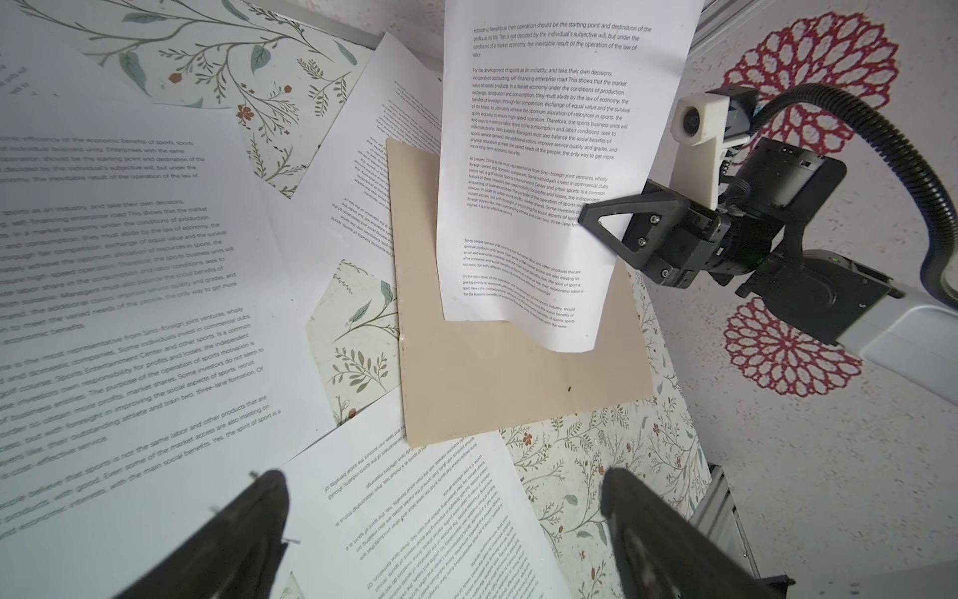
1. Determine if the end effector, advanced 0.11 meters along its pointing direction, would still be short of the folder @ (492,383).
yes
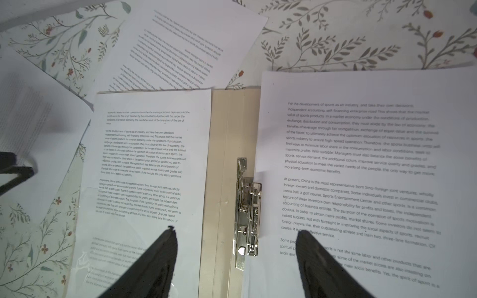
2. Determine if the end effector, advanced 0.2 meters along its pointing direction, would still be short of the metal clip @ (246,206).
no
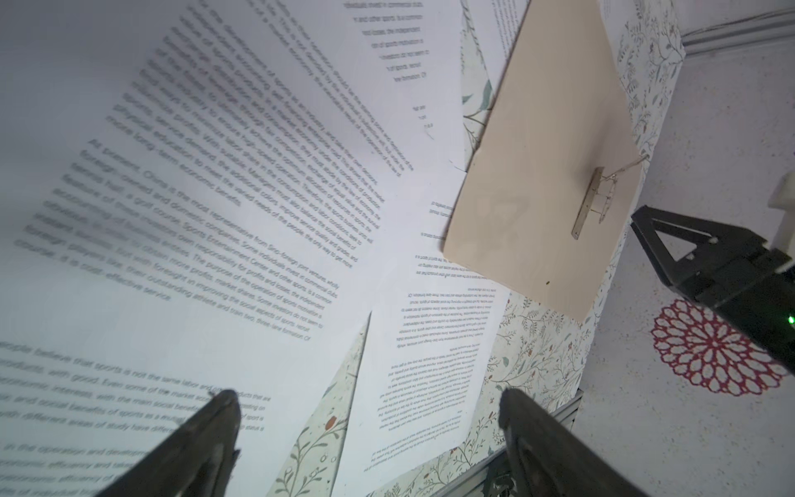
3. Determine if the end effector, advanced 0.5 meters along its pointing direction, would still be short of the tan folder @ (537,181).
no
